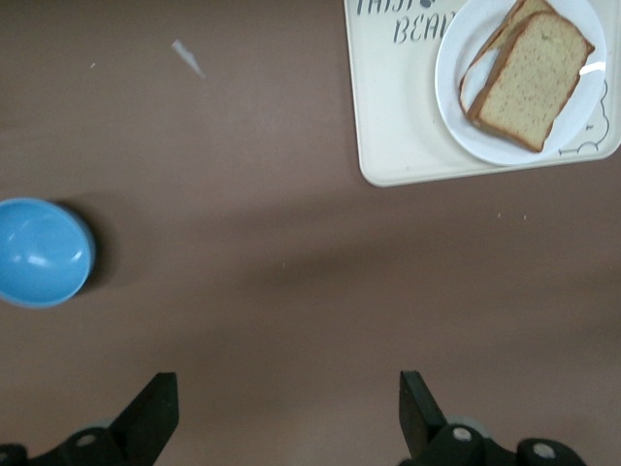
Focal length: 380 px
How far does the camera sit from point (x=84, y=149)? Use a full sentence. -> The camera is separated from point (x=84, y=149) by 48 cm.
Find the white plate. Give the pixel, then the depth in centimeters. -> (x=571, y=118), 49 cm
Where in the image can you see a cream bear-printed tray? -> (x=397, y=107)
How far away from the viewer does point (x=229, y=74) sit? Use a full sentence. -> From the viewpoint of this photo, point (x=229, y=74) is 47 cm away.
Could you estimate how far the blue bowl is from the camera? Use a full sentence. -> The picture puts the blue bowl at a depth of 49 cm.
